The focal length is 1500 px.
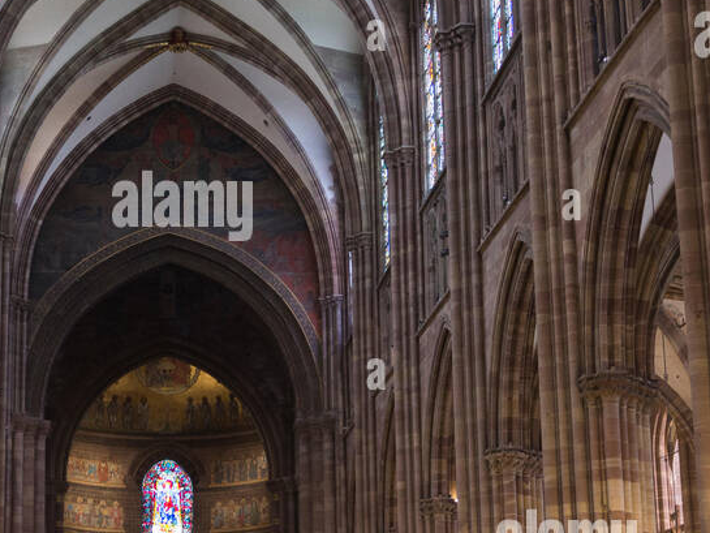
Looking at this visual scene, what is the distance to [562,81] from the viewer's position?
23180 millimetres

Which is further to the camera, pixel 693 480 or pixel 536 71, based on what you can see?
pixel 693 480

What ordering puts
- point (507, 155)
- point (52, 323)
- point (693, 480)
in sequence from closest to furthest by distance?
1. point (507, 155)
2. point (693, 480)
3. point (52, 323)

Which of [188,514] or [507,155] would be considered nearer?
[507,155]

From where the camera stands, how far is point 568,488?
21.8 metres

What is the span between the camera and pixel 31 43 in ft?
138

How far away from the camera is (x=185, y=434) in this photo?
62.1 m

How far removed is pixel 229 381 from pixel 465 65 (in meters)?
29.3

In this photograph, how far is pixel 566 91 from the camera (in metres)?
23.0

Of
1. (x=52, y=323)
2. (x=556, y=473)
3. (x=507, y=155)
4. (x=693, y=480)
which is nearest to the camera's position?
(x=556, y=473)

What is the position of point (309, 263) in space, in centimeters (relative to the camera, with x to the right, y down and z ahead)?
(-156, -9, 5091)

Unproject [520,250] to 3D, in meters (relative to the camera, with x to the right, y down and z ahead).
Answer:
(2.79, -0.27, 26.12)

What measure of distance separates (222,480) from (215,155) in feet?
56.0

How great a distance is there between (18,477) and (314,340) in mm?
10739

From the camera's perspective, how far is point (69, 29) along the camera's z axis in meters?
41.8

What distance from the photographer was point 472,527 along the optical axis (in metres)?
28.2

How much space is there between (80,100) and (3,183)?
466 centimetres

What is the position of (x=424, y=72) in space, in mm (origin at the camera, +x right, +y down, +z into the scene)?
(1615, -4619, 36174)

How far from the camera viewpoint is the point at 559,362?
2238cm

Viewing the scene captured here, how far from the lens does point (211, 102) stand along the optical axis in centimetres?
4854

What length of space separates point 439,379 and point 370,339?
890cm

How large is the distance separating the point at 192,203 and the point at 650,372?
3024 centimetres

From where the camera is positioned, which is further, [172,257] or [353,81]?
[172,257]
